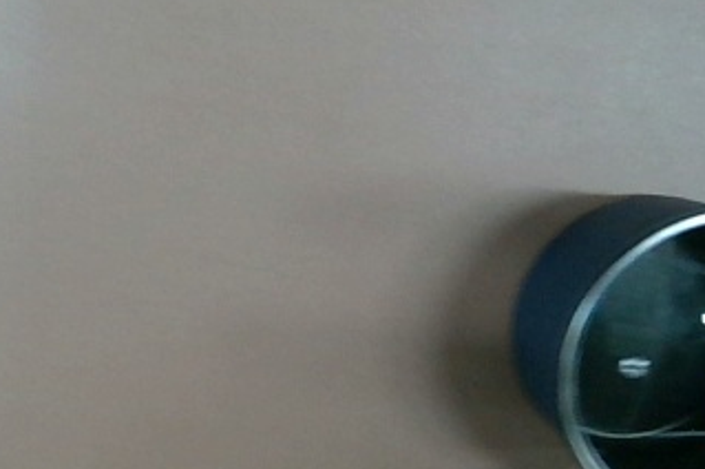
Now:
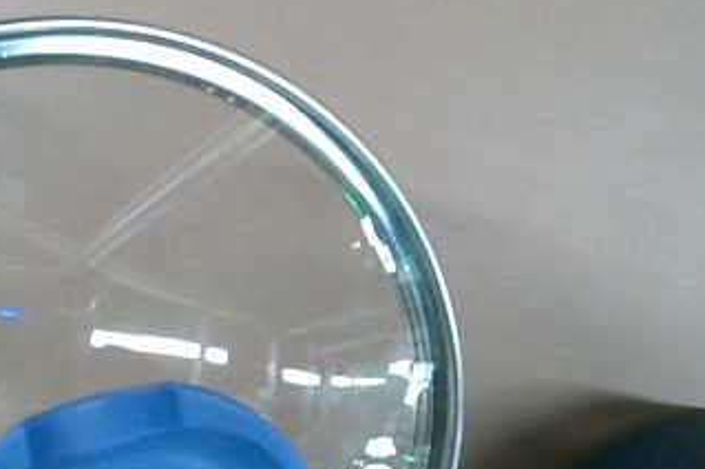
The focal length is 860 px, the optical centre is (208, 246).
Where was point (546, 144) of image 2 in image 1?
[503, 13]
